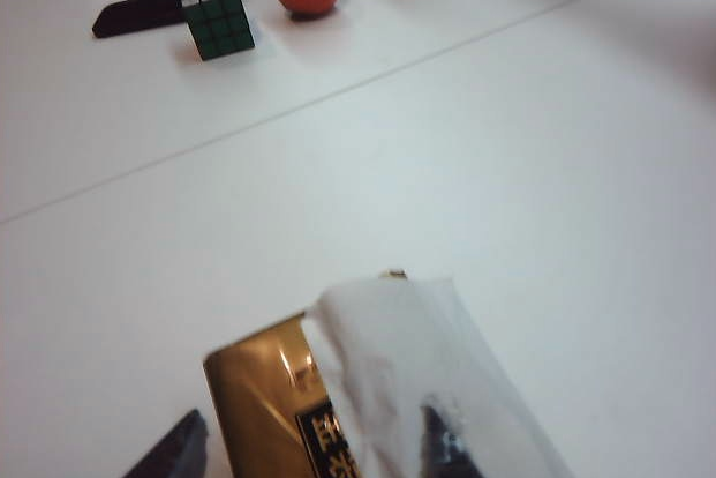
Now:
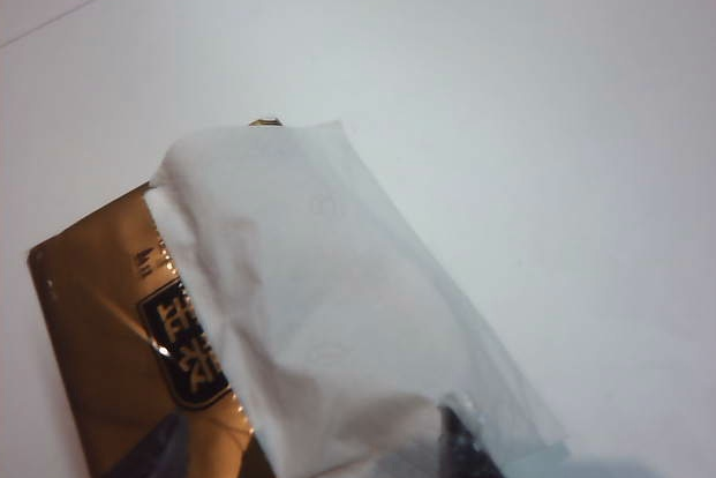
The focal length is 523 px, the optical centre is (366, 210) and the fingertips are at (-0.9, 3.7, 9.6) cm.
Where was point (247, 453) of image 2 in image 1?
out of view
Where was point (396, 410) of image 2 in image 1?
out of view
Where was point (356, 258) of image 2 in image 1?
[470, 405]
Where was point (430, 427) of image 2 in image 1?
out of view
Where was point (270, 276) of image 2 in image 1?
[404, 410]
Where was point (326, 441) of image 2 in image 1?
out of view
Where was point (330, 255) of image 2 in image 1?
[450, 400]
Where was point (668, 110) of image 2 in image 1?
out of view
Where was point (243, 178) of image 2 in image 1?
[382, 324]
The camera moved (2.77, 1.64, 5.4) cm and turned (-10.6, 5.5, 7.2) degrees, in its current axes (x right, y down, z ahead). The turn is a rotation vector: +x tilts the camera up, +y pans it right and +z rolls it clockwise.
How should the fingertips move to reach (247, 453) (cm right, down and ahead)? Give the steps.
In image 1: out of view, so can't triangulate
Depth by eye ~ 12.4 cm
Right of the camera = (x - centre x) * depth / focal length = (247 - 366) * 12.4 / 523 = -2.8 cm
Down from the camera = (y - centre y) * depth / focal length = (453 - 210) * 12.4 / 523 = 5.8 cm
Offset = (right, down, depth) - fingertips = (-2.8, 5.8, 12.4) - (-0.9, 3.7, 9.6) = (-1.9, 2.1, 2.8) cm
Between the fingers? no
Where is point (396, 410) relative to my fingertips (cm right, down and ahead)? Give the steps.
In image 1: out of view, so can't triangulate
Depth by eye ~ 12.0 cm
Right of the camera = (x - centre x) * depth / focal length = (396 - 366) * 12.0 / 523 = 0.7 cm
Down from the camera = (y - centre y) * depth / focal length = (410 - 210) * 12.0 / 523 = 4.6 cm
Offset = (right, down, depth) - fingertips = (0.7, 4.6, 12.0) - (-0.9, 3.7, 9.6) = (1.6, 0.9, 2.4) cm
Between the fingers? no
